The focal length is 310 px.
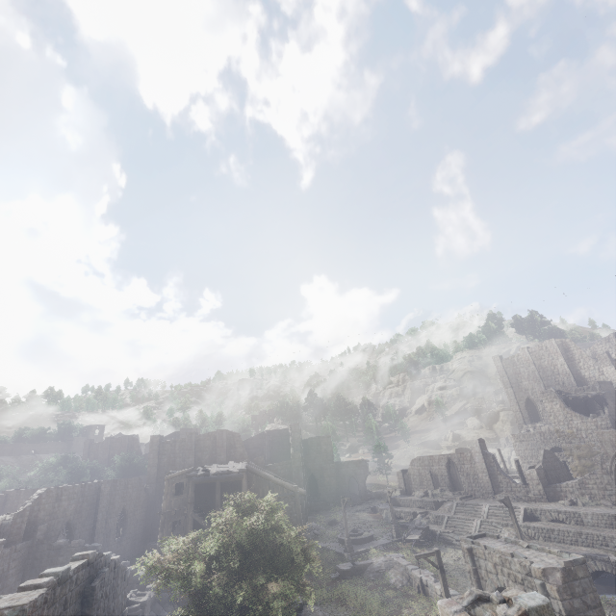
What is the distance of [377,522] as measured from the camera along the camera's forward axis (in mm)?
39781

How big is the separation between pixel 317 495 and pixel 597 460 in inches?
1526

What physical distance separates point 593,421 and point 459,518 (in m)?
20.2

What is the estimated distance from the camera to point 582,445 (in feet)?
122

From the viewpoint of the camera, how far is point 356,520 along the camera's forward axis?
1633 inches

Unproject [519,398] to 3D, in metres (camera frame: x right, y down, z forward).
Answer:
(36.12, 15.55, 52.66)

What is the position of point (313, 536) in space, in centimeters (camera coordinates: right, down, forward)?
(63, 2730, 3678)

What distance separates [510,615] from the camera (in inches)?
185

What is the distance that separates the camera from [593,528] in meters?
24.9

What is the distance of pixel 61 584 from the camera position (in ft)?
35.6

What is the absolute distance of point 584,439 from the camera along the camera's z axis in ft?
122

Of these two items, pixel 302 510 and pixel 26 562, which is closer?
pixel 26 562

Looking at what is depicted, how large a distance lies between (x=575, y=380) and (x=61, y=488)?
64.6 metres

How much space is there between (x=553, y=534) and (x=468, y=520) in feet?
26.6

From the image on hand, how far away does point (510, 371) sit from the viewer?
54438mm

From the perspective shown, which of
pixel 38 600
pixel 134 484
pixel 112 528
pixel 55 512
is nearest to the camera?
pixel 38 600

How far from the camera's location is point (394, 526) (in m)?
33.8

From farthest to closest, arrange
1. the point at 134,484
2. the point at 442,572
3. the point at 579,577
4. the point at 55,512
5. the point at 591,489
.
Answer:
the point at 134,484, the point at 591,489, the point at 55,512, the point at 442,572, the point at 579,577

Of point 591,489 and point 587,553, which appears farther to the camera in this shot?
point 591,489

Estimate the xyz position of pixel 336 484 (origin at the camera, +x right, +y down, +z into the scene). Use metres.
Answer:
(4.78, 29.75, 51.88)

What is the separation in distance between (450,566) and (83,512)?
33685mm

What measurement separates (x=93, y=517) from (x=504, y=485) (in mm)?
43556

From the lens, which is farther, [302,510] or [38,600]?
[302,510]
